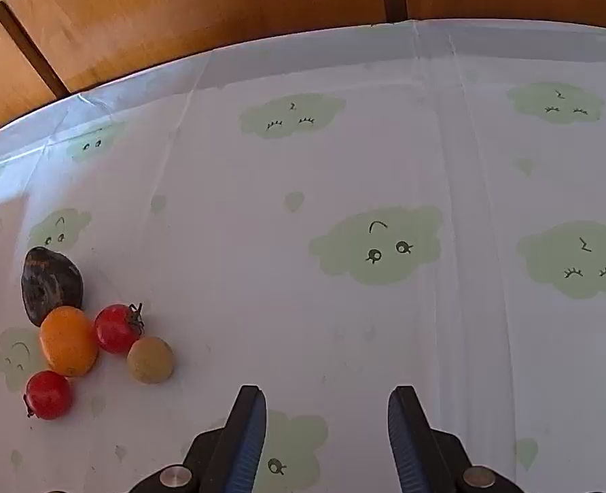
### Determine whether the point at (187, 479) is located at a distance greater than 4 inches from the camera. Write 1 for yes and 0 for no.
0

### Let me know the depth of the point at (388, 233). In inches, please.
8.1 inches

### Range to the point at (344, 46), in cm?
30.1 centimeters

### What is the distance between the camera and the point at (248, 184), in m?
0.247 meters

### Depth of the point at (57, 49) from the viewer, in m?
0.364 meters

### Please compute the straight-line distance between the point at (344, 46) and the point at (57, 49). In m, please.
0.313 meters

